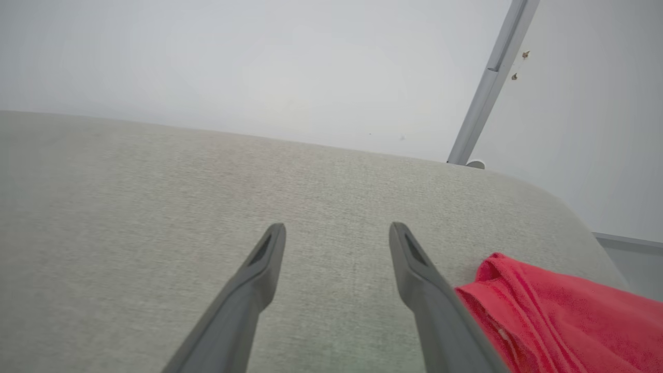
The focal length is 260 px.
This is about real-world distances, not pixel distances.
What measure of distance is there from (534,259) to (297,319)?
0.707 feet

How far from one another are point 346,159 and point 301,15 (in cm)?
26.2

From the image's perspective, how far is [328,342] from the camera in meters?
0.158

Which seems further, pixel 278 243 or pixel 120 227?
pixel 120 227

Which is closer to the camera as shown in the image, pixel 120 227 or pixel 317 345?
pixel 317 345

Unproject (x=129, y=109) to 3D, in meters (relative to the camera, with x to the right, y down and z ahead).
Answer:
(-0.435, -0.165, 0.543)

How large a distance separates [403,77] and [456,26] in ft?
0.346

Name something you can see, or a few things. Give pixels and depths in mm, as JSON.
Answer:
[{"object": "grey metal bar", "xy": [489, 77], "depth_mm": 434}, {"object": "garment", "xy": [559, 321], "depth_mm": 143}]

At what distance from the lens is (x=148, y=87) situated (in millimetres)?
510

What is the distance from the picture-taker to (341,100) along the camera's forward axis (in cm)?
48.4

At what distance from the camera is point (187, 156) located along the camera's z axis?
303 millimetres

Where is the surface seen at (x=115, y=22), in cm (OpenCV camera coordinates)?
(-38.6, -29.5, 44.0)

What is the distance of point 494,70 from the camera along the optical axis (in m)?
0.428

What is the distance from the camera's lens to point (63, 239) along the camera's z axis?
0.200 meters

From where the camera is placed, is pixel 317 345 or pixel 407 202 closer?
pixel 317 345

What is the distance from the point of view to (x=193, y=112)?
20.99 inches

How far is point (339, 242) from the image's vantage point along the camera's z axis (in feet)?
0.710

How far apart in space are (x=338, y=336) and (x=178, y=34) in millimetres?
538
